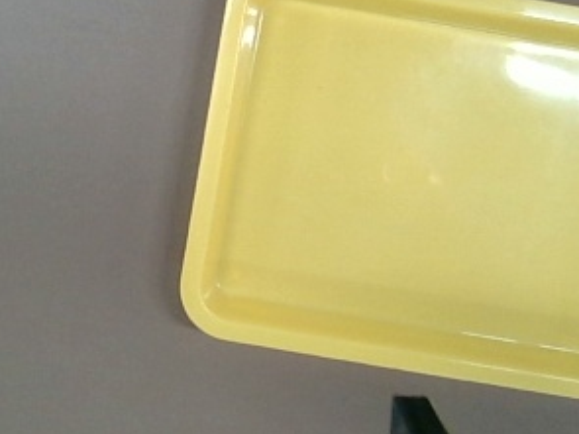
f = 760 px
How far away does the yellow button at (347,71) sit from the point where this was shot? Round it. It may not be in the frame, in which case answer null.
null

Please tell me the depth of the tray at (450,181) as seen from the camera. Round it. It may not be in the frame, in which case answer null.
55cm

